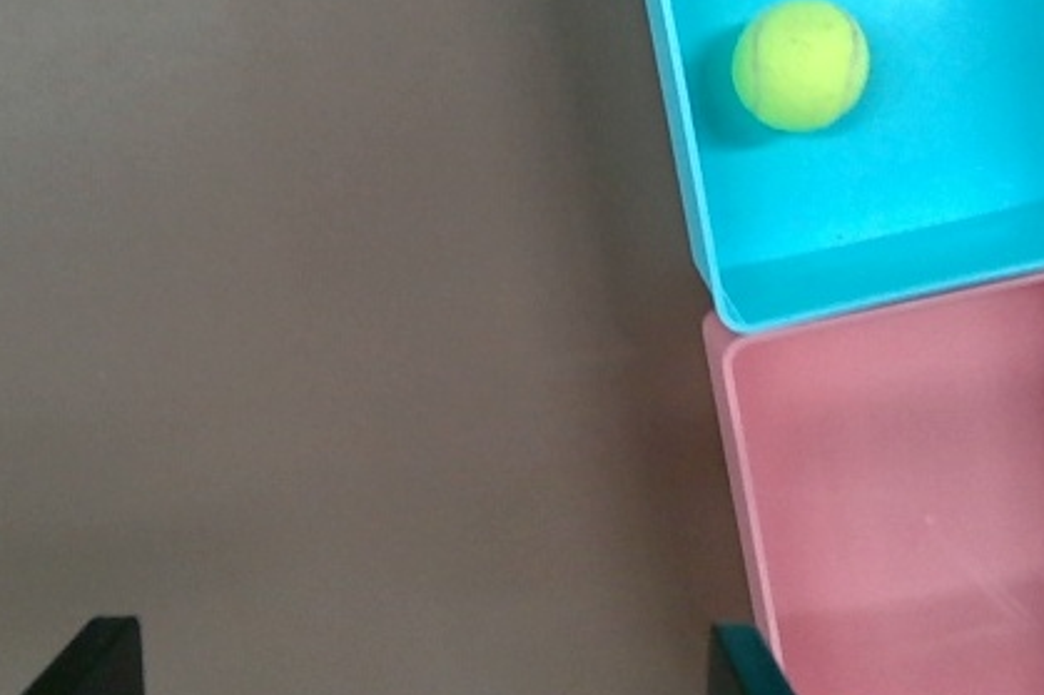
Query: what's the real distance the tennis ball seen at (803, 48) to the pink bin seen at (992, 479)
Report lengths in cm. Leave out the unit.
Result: 29.4
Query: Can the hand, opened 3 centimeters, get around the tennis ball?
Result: no
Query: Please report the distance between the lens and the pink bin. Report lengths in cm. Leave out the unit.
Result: 57.2
